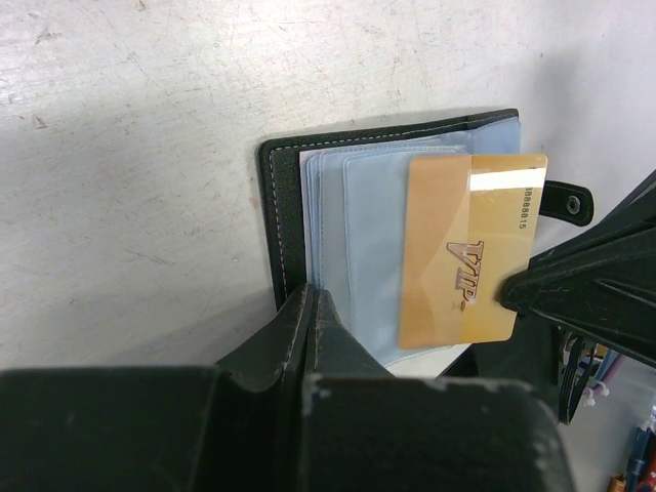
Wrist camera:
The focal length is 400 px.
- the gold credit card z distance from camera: 153 millimeters.
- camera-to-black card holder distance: 134 millimeters.
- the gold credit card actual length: 78 millimeters.
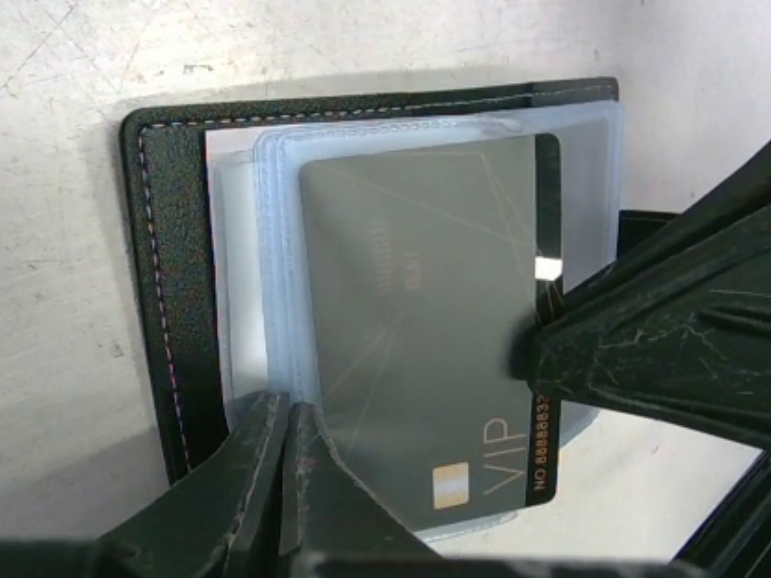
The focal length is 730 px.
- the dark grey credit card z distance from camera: 145 millimeters.
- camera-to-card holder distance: 129 millimeters.
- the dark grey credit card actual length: 82 millimeters.
